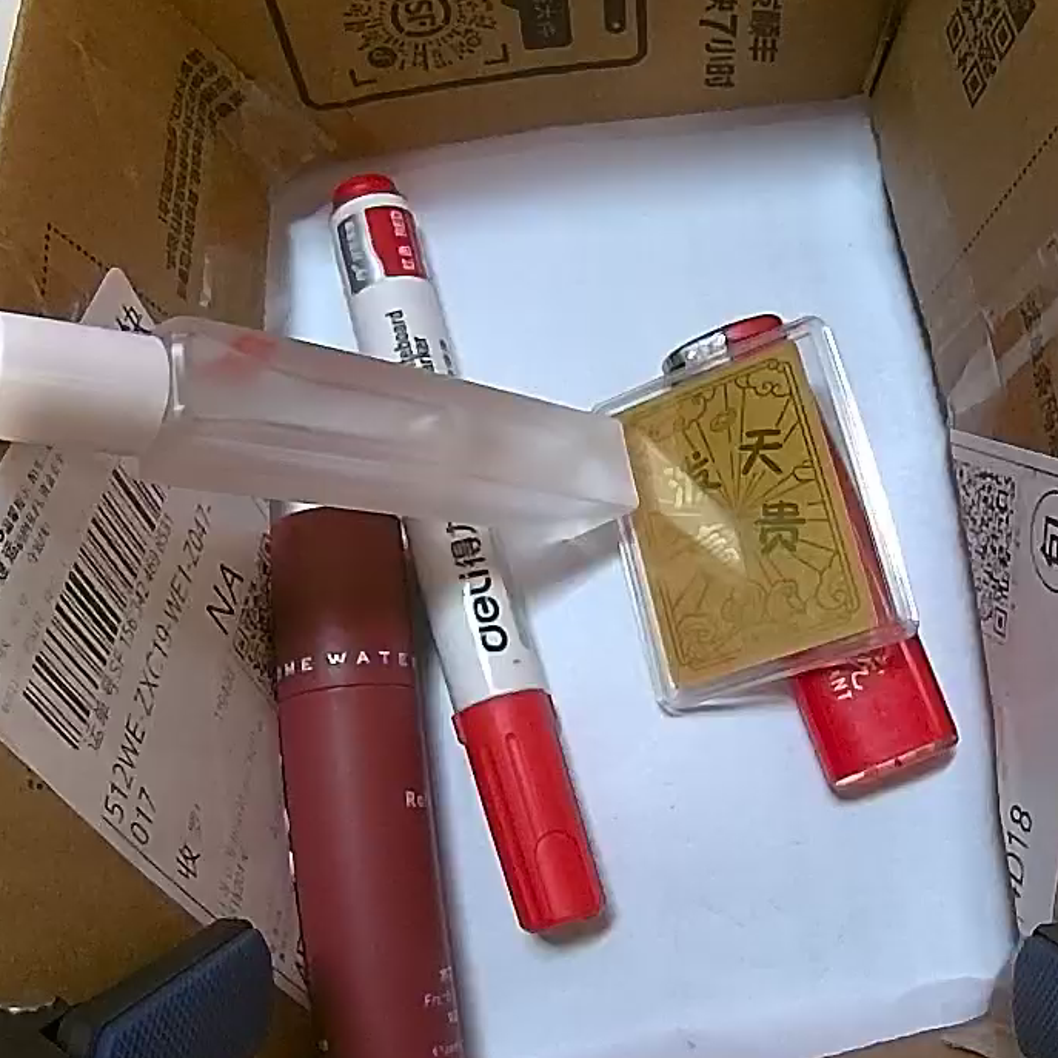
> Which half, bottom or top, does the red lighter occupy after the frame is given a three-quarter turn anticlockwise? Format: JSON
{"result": "bottom"}
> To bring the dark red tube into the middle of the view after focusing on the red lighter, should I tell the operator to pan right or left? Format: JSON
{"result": "left"}
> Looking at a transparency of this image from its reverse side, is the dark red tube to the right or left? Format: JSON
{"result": "right"}
